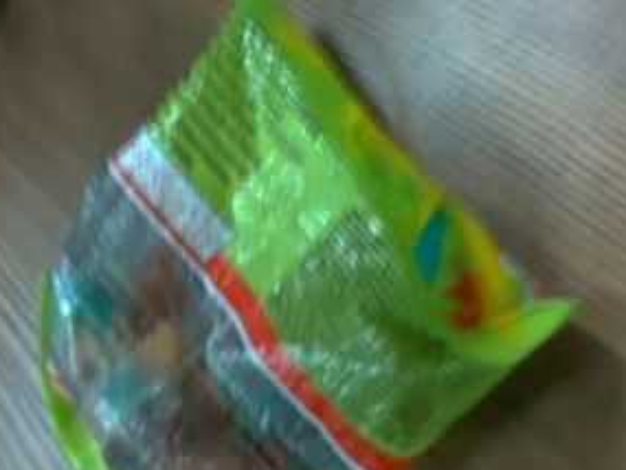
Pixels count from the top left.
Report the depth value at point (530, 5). Around 195 millimetres.
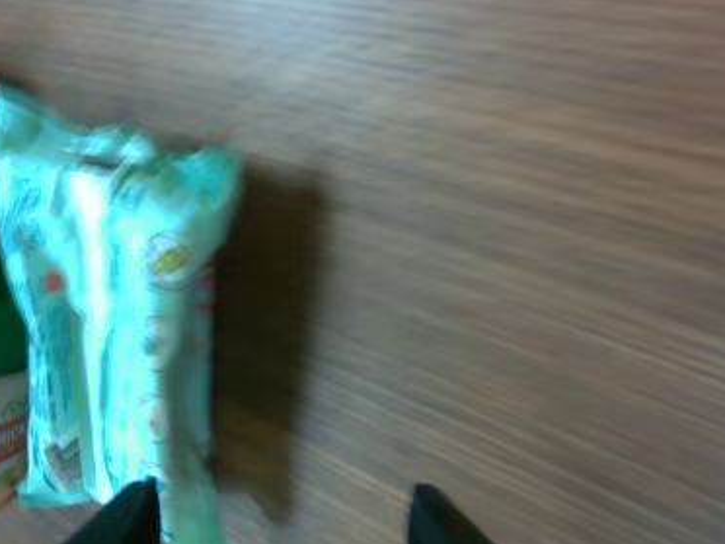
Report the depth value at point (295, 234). Around 160 millimetres.
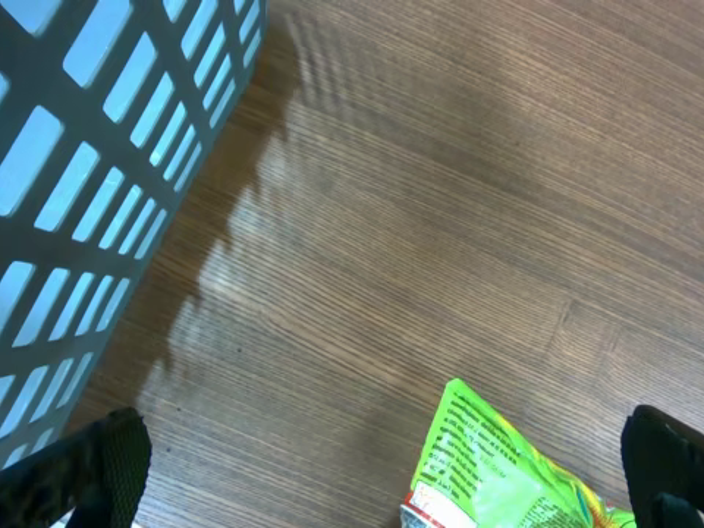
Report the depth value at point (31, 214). Around 131 millimetres.
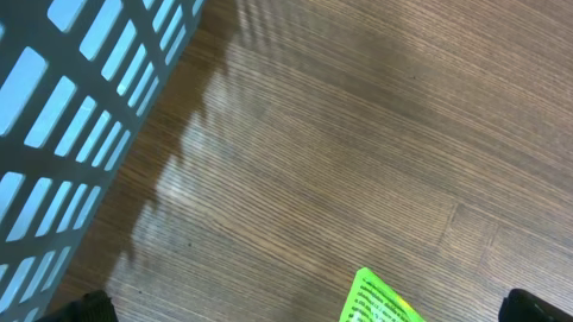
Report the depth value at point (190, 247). Around 274 millimetres.
